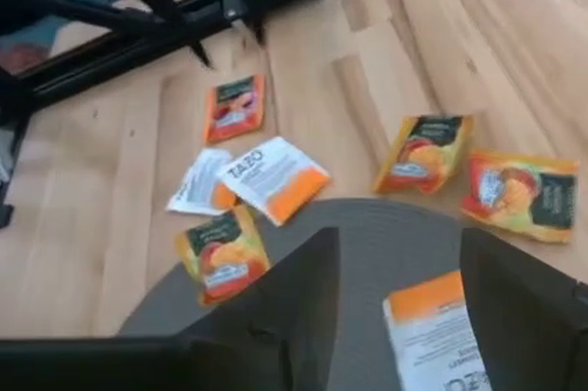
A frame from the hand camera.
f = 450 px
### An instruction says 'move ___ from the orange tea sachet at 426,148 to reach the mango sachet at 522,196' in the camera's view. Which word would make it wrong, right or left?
left

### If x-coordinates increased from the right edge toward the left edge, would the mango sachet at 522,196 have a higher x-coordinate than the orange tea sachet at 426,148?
no

